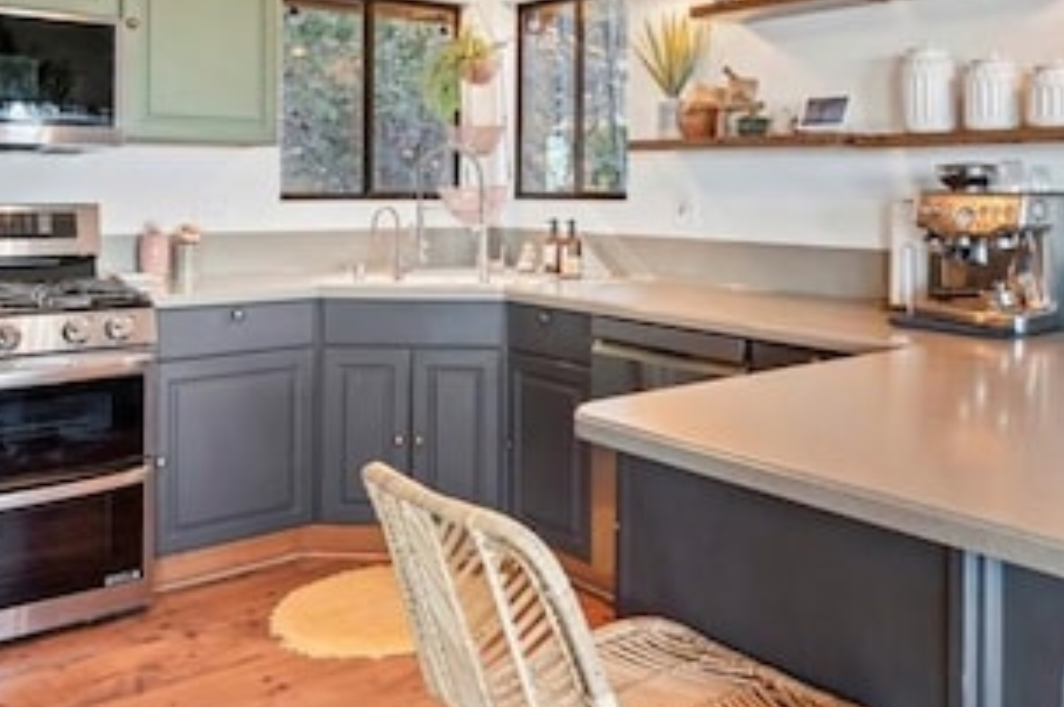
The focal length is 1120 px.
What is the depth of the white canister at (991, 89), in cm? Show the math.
Edges: (990, 57), (990, 130)
True size: about 19.9 cm
Size in the image = 130 - 57 = 73 px
Distance = focal length * true size / size in the image = 1120 * 19.9 / 73 = 305.3 cm
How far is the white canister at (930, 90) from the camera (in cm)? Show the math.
Edges: (927, 47), (927, 133)
True size: about 24.3 cm
Size in the image = 133 - 47 = 86 px
Distance = focal length * true size / size in the image = 1120 * 24.3 / 86 = 316.5 cm
